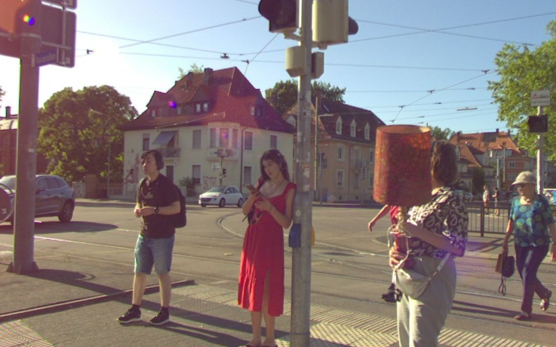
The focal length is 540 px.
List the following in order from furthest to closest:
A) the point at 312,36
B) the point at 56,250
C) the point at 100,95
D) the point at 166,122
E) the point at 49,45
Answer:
the point at 100,95 > the point at 166,122 > the point at 56,250 > the point at 49,45 > the point at 312,36

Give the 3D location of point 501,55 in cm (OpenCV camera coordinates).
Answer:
(2248, -1151, 5434)

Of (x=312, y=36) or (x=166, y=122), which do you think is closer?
(x=312, y=36)

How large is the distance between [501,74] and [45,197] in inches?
1859

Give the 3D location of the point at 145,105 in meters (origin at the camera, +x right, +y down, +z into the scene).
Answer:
(-14.02, -7.05, 57.43)

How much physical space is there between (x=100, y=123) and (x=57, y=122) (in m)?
5.11

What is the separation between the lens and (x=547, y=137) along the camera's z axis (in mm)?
45270

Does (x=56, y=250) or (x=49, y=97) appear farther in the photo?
(x=49, y=97)

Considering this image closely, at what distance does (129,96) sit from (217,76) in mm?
13490

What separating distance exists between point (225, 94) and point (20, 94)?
1802 inches

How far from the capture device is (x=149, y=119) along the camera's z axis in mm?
56964

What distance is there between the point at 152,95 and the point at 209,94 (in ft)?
24.7

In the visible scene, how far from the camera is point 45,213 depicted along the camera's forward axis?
1805 cm

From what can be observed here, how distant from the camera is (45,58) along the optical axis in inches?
306

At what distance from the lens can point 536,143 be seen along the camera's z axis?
4943cm

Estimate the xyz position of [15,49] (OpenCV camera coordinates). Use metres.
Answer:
(-3.97, -1.83, 8.15)

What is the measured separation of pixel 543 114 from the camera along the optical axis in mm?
44751

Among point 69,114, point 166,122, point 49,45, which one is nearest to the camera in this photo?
point 49,45

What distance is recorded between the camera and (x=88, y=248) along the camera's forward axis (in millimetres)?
11567

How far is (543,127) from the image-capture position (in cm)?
4510

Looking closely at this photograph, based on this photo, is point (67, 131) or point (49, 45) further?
point (67, 131)

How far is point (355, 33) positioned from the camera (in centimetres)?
457

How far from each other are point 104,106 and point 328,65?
60.6 meters
